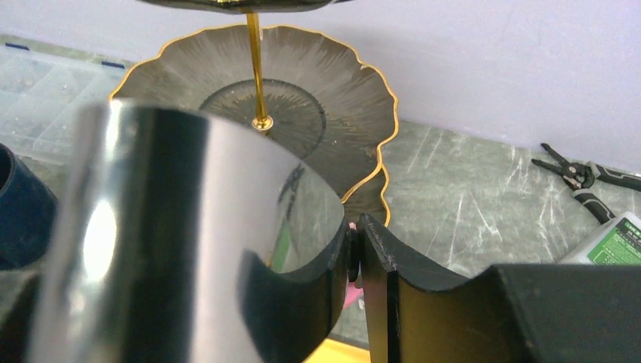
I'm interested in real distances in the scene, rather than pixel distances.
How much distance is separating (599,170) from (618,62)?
0.477 feet

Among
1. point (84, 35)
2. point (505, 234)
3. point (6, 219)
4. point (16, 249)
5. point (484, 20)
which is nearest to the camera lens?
point (6, 219)

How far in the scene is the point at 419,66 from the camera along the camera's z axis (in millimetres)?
392

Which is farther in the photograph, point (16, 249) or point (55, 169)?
point (55, 169)

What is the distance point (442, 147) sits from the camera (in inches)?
16.84

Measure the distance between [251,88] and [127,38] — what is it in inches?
11.22

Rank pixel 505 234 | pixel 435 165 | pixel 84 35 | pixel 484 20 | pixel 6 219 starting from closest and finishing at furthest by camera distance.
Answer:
1. pixel 6 219
2. pixel 484 20
3. pixel 505 234
4. pixel 435 165
5. pixel 84 35

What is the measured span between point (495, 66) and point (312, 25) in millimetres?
215

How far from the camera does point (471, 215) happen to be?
0.372 meters

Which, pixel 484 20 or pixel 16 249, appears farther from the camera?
pixel 484 20

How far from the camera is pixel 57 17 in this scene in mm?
438

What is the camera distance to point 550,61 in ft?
1.161

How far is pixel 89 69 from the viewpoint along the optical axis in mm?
385

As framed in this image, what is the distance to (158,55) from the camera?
26.0 centimetres

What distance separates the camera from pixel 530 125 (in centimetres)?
42.4

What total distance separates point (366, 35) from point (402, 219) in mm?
213

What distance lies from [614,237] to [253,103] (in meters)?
0.371

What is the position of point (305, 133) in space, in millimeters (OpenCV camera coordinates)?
(-17, -36, 253)

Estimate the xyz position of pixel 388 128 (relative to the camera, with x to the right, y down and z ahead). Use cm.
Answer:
(4.4, -3.7, 23.3)

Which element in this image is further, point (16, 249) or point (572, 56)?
point (572, 56)

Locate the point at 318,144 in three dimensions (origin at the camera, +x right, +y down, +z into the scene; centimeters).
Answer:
(-0.6, -2.6, 24.4)

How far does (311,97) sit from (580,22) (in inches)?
10.96

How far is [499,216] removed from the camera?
375 millimetres
